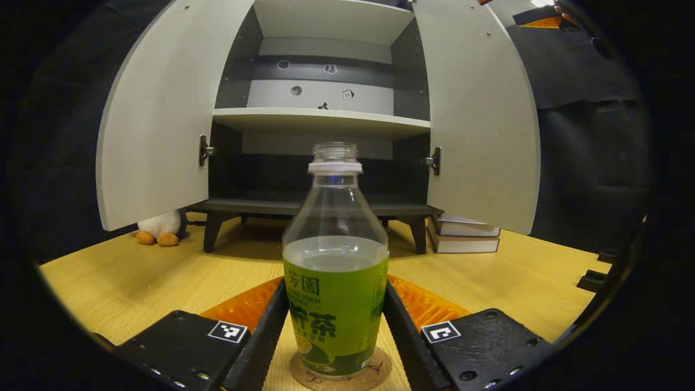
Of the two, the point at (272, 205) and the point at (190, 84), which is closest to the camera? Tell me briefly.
It looks like the point at (190, 84) is nearer.
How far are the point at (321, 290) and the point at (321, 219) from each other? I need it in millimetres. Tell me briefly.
That's roughly 41 millimeters.
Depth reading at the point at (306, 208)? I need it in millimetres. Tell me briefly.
Close to 115 millimeters.
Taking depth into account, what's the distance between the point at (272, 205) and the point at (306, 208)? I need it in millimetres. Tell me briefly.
roughly 290 millimeters
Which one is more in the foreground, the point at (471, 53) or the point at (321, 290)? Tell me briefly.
It's the point at (321, 290).
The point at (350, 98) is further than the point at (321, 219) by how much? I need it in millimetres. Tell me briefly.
About 501 millimeters.
